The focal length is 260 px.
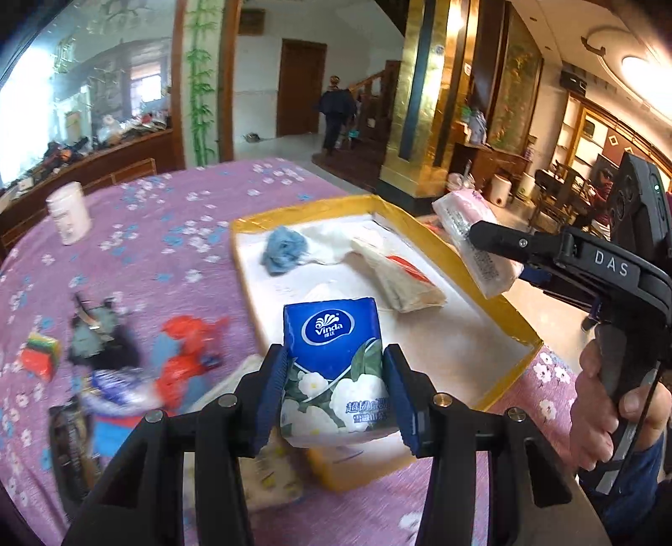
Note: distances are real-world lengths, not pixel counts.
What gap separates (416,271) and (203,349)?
0.210 meters

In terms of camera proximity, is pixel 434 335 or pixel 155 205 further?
pixel 155 205

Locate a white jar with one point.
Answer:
(69, 212)

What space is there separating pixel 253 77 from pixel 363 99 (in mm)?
2089

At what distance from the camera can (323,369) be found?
4.41 inches

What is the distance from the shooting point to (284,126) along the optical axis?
13.779 ft

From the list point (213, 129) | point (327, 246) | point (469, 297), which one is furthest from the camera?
point (213, 129)

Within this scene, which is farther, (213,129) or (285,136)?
(285,136)

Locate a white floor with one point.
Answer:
[553,312]

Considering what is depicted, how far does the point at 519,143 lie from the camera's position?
3036 mm

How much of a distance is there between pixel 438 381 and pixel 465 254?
11.7cm

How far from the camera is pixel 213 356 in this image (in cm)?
18.4

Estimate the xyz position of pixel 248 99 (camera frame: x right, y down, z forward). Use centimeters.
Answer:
(-149.2, -315.3, 344.1)

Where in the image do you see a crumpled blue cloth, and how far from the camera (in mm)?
(284,250), 267 mm

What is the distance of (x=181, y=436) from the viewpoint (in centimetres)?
6.1

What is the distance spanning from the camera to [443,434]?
6.2 cm

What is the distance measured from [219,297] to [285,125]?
5021 millimetres

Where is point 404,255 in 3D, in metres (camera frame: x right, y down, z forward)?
(0.094, -0.037, 0.341)

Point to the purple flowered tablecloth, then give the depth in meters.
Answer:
(168, 223), 0.377 meters

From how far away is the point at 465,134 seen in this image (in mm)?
1804

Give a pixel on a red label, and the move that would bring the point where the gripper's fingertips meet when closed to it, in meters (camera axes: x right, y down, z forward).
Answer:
(407, 269), offset (0.072, -0.049, 0.119)

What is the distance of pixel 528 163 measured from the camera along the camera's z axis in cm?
338.1
